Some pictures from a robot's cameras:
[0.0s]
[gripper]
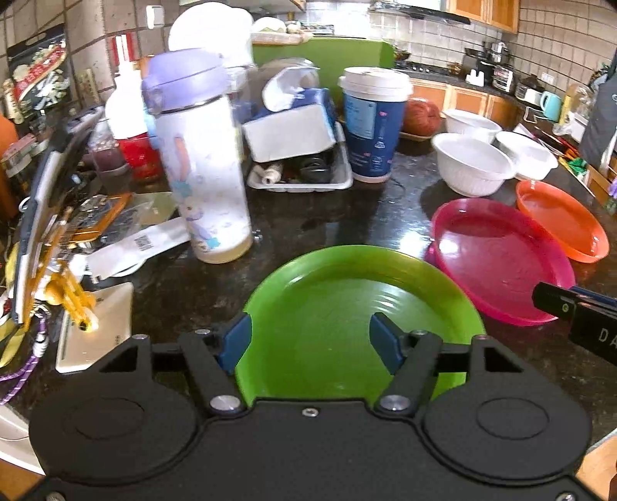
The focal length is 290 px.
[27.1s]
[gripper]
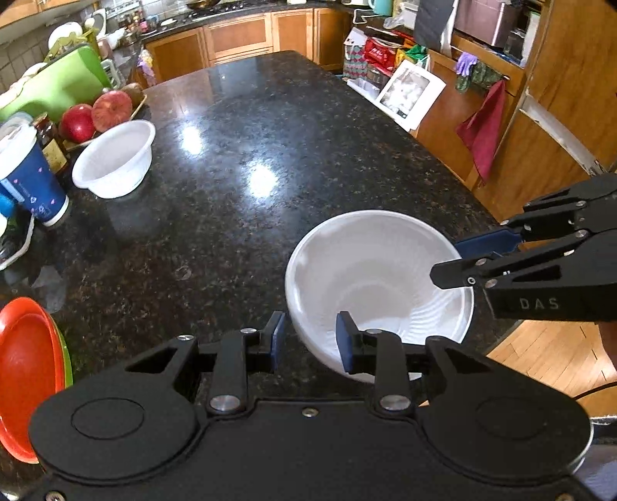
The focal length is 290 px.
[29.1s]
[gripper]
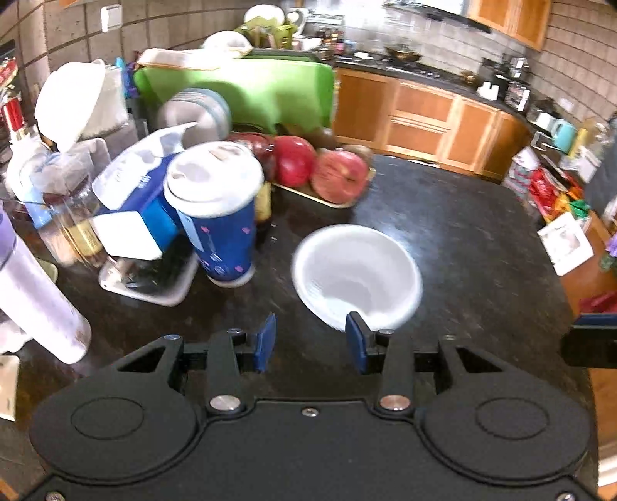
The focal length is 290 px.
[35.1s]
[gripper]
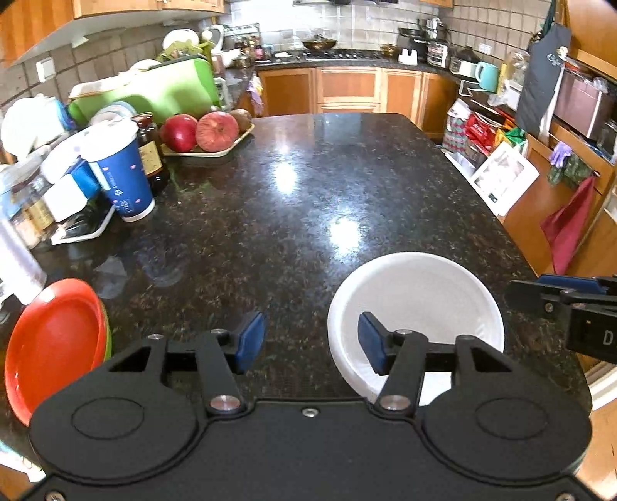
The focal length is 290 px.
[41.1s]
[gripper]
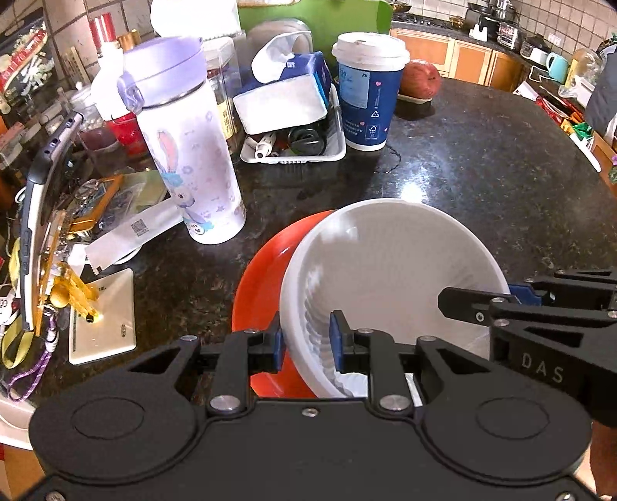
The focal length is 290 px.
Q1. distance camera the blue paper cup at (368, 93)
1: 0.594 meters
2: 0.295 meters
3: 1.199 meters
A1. 2

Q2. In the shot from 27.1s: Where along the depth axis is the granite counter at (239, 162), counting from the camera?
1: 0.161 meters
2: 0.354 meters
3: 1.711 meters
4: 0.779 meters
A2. 2

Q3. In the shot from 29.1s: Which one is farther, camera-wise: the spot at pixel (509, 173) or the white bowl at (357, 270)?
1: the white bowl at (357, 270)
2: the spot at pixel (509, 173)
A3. 2

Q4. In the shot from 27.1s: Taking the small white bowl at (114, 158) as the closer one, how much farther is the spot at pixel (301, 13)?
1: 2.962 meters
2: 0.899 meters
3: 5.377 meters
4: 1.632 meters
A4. 4

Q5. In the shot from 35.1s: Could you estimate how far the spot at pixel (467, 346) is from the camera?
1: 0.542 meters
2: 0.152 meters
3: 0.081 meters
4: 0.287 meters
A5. 3

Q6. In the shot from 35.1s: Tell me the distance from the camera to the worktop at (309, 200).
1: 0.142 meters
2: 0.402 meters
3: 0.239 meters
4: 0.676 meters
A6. 2

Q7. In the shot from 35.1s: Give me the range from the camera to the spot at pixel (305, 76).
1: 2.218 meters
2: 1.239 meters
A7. 1

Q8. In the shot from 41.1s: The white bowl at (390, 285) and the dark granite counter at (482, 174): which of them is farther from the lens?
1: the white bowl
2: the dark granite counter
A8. 2

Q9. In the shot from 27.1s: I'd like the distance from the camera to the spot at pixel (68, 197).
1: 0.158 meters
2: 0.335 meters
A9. 2

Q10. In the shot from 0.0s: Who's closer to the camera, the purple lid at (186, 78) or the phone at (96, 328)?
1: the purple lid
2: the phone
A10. 1

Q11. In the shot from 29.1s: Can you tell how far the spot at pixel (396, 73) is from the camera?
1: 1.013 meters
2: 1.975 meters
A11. 2

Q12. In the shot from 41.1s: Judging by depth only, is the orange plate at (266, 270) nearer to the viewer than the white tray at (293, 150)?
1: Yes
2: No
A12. 1

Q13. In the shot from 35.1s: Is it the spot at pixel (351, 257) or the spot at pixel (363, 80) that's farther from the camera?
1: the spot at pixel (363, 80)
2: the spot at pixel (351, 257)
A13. 1

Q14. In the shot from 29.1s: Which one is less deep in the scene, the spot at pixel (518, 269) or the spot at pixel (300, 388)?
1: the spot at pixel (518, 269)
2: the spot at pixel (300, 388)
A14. 2

